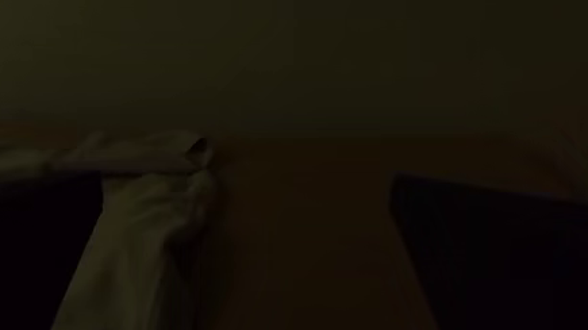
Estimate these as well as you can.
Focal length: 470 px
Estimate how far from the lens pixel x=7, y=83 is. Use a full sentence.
Looking through the camera, pixel x=7, y=83 is about 58.0 cm away.
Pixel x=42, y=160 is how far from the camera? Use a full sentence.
Measured from the camera, pixel x=42, y=160 is 46.3 cm away.
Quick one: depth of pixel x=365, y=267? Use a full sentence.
The camera is separated from pixel x=365, y=267 by 33.0 cm.
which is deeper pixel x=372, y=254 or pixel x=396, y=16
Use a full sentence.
Looking at pixel x=372, y=254 and pixel x=396, y=16, the one further back is pixel x=396, y=16.
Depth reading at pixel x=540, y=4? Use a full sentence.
In this image, the depth of pixel x=540, y=4 is roughly 53.7 cm.
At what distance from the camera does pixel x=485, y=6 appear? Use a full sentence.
From where the picture was taken, pixel x=485, y=6 is about 53.8 cm away.
